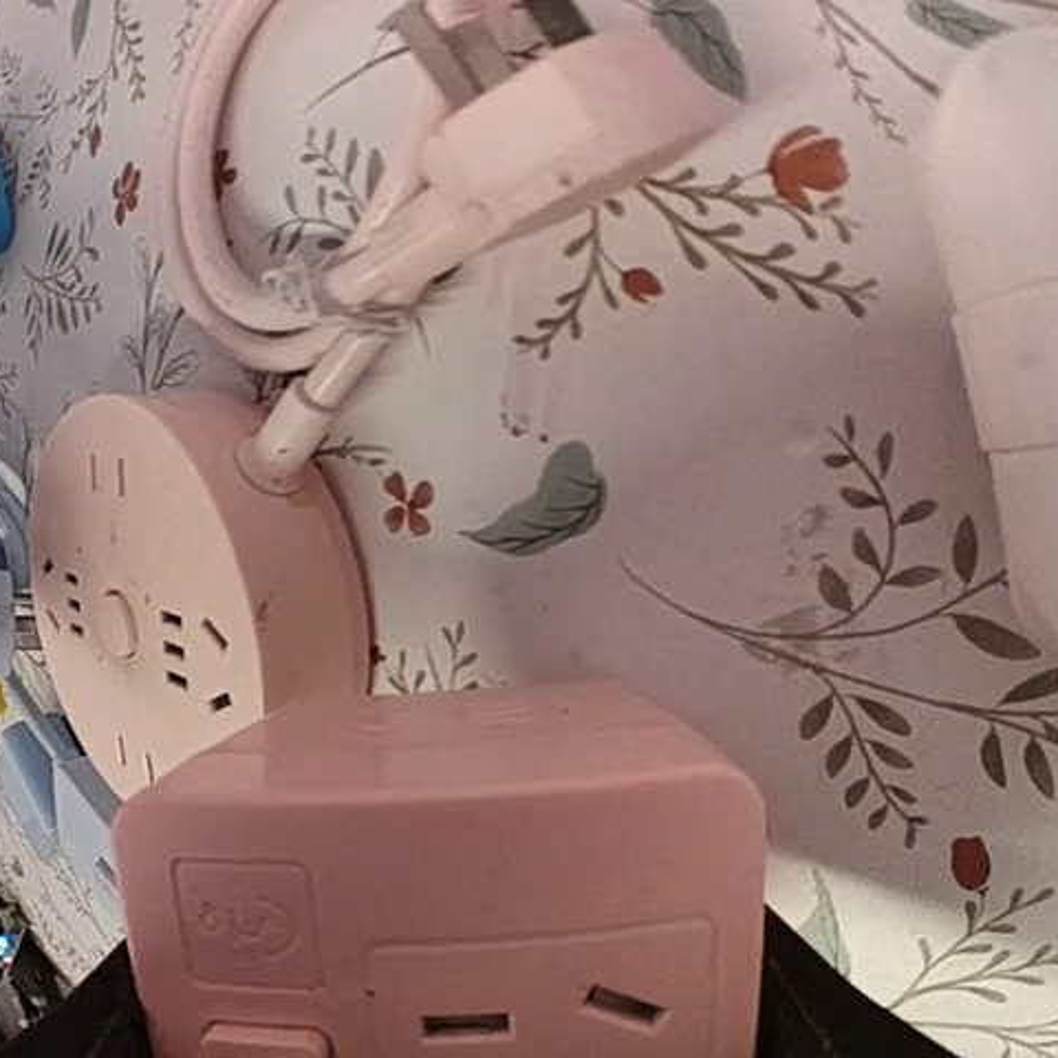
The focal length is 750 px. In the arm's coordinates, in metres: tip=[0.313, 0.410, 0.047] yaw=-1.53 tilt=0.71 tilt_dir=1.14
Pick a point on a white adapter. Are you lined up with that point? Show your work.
White adapter: pixel (1034, 153)
Spot straight below the gripper: (587, 801)
Error right in the image ≈ 0.063 m
Error up in the image ≈ 0.090 m
Image right, in the arm's axes = (cos(yaw), sin(yaw)) = (cos(-1.53), sin(-1.53)) = (0.041, -0.999)
Image up, in the arm's axes = (-sin(yaw), cos(yaw)) = (0.999, 0.041)
Move = error right × image right + error up × image up = 0.063 × (0.041, -0.999) + 0.090 × (0.999, 0.041) = (0.092, -0.059) m
New position = tip + move = (0.313, 0.410) + (0.092, -0.059) = (0.405, 0.351) m
Distance to move = √(0.092² + (-0.059)²) = 0.109 m
Lined up (within 0.02 m)? 0.109 ≥ 0.02, so no
